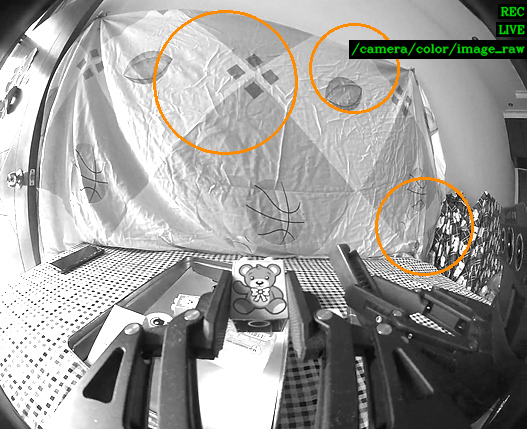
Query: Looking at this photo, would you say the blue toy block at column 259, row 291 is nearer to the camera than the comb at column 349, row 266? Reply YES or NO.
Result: YES
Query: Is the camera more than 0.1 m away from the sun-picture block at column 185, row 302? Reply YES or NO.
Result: YES
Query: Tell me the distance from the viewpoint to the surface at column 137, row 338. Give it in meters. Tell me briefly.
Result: About 0.061 m.
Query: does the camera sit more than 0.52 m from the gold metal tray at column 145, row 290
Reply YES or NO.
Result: NO
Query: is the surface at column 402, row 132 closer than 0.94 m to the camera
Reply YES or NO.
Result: YES
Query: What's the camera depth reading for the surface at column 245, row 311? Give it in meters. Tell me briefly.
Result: 0.103 m, roughly.
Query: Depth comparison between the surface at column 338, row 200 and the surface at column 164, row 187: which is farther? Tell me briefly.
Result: The surface at column 338, row 200 sits farther back.
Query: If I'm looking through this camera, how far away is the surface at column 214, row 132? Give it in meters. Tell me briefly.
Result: Around 0.430 m.
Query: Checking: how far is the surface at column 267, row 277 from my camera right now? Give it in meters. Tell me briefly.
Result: Approximately 0.114 m.
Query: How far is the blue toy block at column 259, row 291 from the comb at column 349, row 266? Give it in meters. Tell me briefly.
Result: Around 0.082 m, point to point.
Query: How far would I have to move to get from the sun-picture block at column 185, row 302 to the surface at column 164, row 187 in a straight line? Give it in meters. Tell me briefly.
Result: Straight line: 0.317 m.
